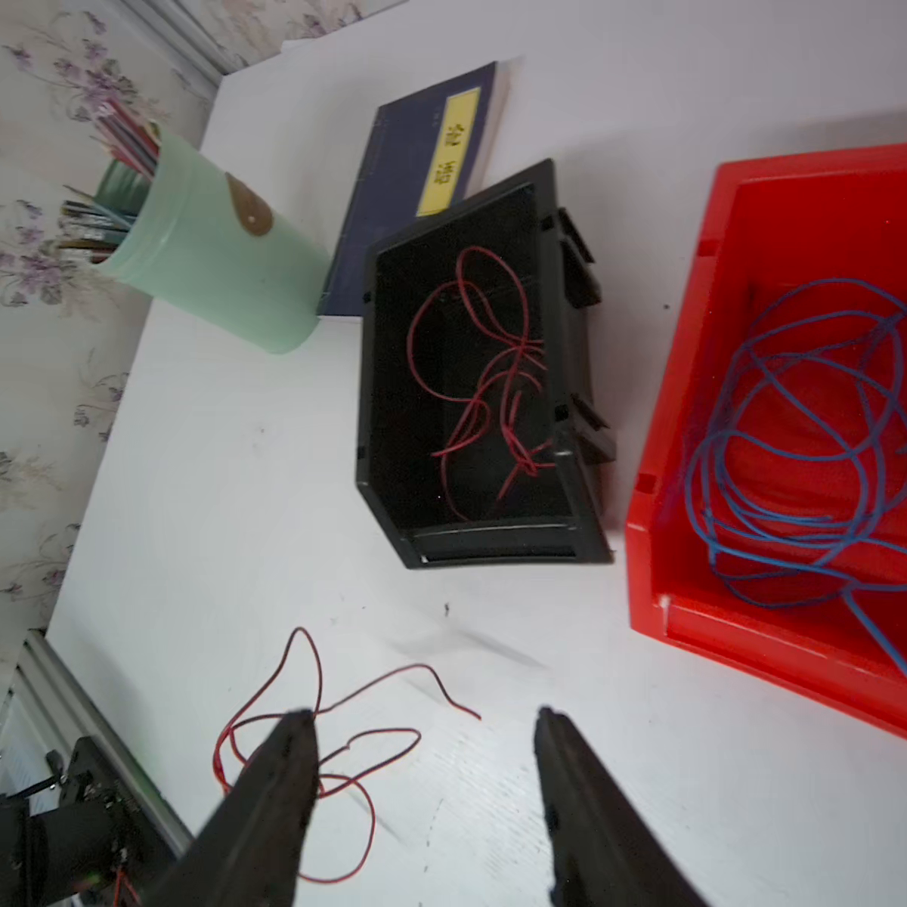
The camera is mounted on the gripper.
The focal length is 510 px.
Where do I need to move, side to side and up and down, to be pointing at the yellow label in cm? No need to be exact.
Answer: 2 centimetres right, 9 centimetres up
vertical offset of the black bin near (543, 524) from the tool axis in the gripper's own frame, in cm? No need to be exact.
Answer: 5 centimetres down
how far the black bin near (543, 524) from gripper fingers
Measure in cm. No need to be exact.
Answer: approximately 17 centimetres
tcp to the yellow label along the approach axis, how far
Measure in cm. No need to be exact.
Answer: approximately 37 centimetres
